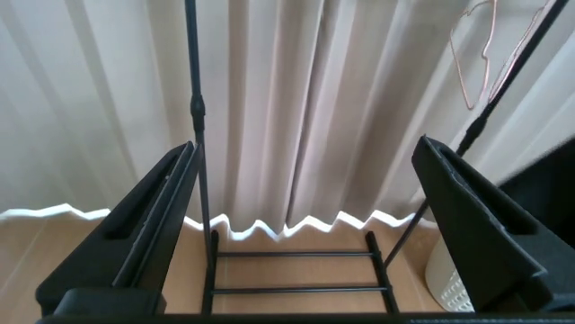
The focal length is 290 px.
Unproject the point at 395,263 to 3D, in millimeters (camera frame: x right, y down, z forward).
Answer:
(535, 493, 1416)

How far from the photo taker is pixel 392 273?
1.373 m

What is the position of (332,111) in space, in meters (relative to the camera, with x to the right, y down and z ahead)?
(0.175, -0.181, 1.075)

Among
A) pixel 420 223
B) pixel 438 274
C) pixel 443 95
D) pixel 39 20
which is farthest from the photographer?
pixel 420 223

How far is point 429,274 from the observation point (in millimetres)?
1313

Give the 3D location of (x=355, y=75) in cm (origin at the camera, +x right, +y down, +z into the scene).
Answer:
(23.1, -28.1, 96.9)

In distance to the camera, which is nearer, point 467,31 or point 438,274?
point 467,31

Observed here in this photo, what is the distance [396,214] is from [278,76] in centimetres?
100.7

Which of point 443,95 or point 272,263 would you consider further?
point 272,263

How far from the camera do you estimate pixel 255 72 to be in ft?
3.061

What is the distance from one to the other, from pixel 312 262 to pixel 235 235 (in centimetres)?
38.9

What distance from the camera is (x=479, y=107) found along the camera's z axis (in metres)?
1.089

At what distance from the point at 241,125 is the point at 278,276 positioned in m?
0.698

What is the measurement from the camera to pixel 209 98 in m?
0.980

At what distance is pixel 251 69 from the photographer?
92.0cm

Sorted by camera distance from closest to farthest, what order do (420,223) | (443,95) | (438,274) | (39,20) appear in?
(39,20) < (443,95) < (438,274) < (420,223)

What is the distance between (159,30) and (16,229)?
125.1 centimetres

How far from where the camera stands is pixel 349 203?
1486mm

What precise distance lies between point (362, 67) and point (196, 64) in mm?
550

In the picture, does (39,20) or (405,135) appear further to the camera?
(405,135)

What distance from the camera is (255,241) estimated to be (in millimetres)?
1429

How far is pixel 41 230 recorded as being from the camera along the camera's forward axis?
4.501ft

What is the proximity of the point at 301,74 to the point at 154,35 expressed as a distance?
17.30 inches
